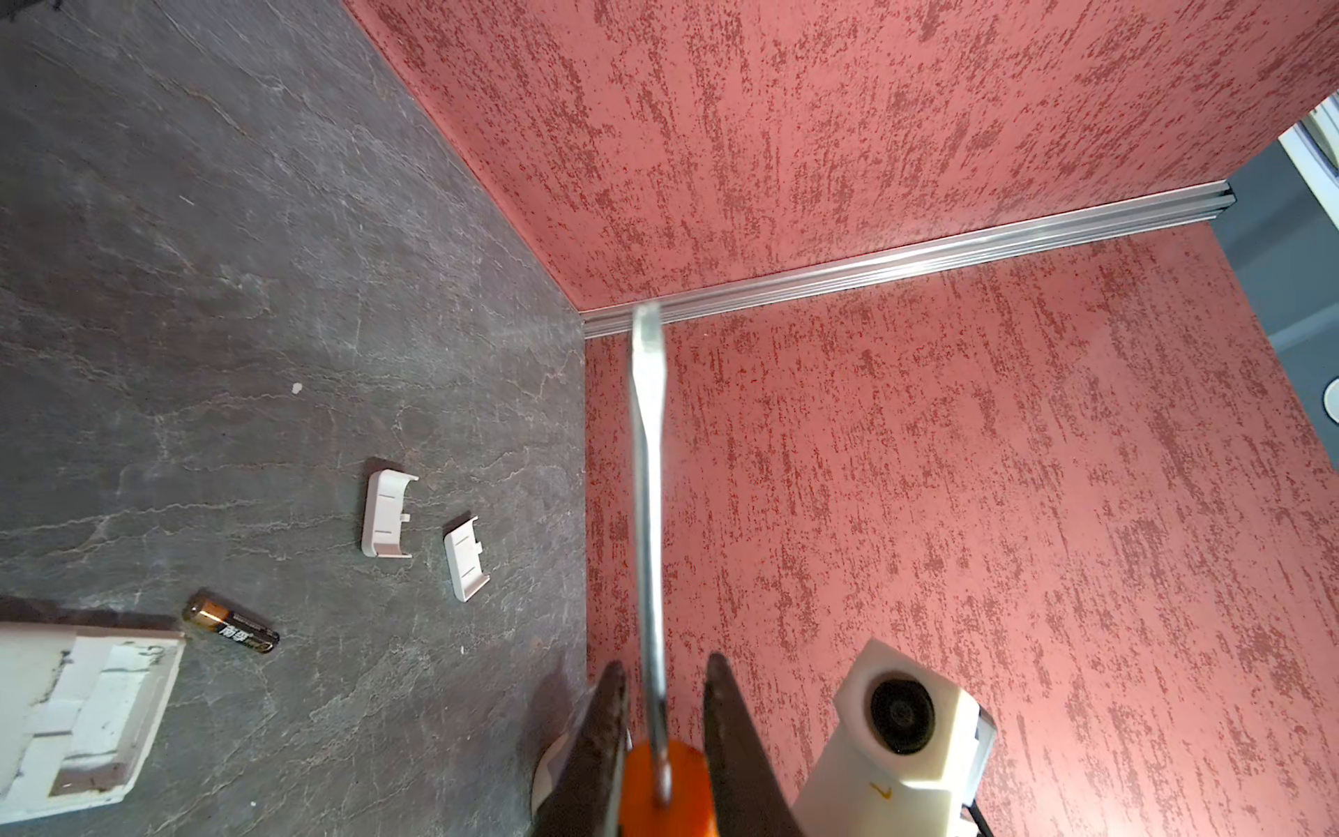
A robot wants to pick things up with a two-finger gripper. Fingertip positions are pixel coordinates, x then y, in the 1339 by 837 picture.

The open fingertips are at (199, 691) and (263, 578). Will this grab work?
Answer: Yes

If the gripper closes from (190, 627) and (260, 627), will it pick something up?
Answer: No

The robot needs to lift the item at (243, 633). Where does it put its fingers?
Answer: [[204, 665], [248, 593]]

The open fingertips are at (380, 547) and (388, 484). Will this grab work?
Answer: No

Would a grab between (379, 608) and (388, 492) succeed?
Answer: No

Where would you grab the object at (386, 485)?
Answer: [[358, 584], [390, 448]]

